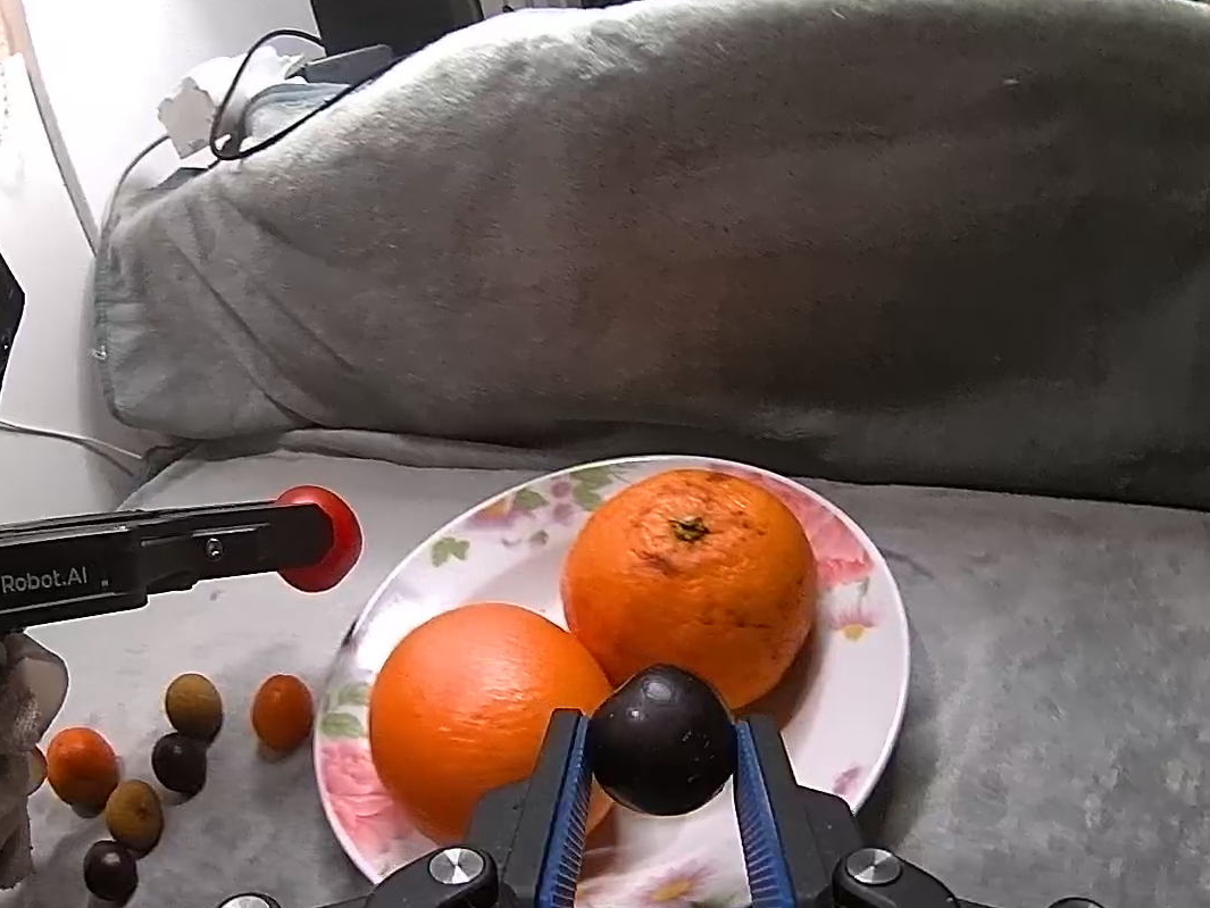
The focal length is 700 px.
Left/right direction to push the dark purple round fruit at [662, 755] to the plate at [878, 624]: right.
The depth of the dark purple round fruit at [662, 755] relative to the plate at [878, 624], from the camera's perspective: closer.
